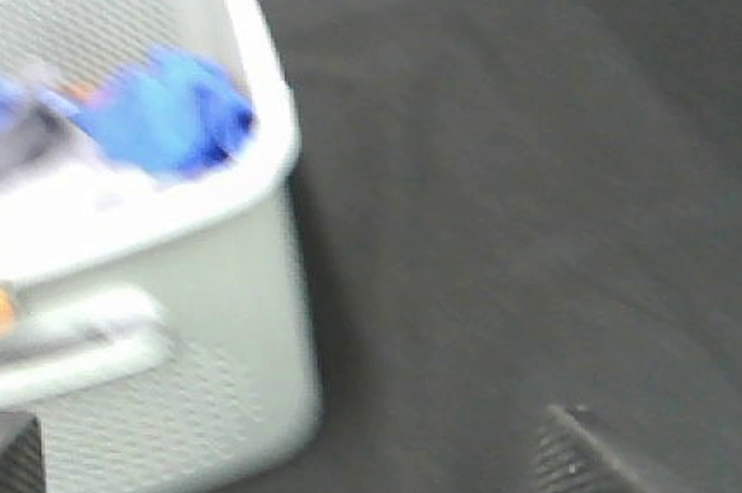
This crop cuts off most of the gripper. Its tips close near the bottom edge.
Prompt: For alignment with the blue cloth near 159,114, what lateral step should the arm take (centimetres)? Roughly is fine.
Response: Left: 7 centimetres

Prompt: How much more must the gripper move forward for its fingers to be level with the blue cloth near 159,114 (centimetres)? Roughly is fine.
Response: Approximately 43 centimetres

